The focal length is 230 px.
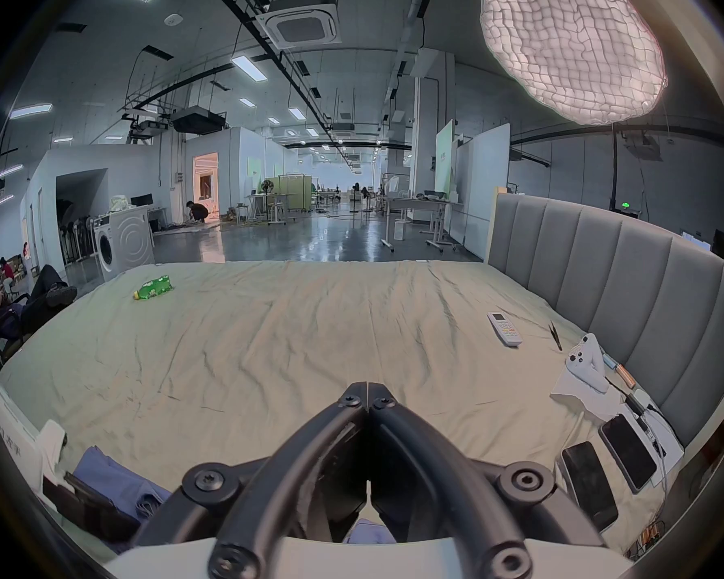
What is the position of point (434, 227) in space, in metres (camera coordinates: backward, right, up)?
(-4.664, 1.549, 1.332)

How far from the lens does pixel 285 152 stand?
6.190m

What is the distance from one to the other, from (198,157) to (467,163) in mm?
7488

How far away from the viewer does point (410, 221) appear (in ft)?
18.070

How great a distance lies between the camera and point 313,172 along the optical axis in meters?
6.352

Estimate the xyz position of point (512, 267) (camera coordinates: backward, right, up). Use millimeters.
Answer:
(-804, 612, 90)

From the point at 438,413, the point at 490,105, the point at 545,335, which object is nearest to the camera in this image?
the point at 438,413

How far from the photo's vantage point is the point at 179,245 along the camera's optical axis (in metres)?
3.674

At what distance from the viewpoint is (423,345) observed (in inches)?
18.36

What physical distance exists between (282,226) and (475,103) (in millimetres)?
6571

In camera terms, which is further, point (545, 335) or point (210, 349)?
point (545, 335)

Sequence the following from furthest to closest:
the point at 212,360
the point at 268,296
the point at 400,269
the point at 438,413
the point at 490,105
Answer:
1. the point at 490,105
2. the point at 400,269
3. the point at 268,296
4. the point at 212,360
5. the point at 438,413

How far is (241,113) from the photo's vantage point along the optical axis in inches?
204.02

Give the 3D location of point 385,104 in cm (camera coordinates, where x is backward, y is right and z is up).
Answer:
(-574.9, 68.9, 585.1)

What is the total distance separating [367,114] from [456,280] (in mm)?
7608

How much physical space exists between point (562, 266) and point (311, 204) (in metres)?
6.636

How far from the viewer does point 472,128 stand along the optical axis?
5.287 metres

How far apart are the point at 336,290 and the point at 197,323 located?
1.352 feet

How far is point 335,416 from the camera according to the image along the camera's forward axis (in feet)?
0.253

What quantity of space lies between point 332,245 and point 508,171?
258.9 cm

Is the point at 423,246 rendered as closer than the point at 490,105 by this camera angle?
Yes

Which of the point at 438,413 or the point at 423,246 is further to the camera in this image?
the point at 423,246

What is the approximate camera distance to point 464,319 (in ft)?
1.810
